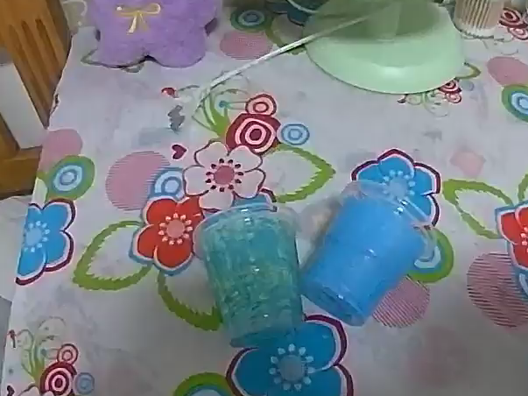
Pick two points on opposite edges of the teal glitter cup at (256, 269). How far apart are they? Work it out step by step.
Real span ~ 6.1 cm
Edge pixels: (211, 286), (298, 255)
Span in the image = sqrt((298 - 211)**2 + (286 - 255)**2) = 92 px
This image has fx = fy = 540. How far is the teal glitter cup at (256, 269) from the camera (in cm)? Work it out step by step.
Distance from the camera = focal length * real span / span in the image = 540 * 6.1 / 92 = 35.8 cm
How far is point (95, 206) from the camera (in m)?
0.449
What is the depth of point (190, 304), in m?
0.398
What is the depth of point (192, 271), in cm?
41.2
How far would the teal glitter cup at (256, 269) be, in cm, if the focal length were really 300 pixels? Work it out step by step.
Distance from the camera = focal length * real span / span in the image = 300 * 6.1 / 92 = 19.9 cm
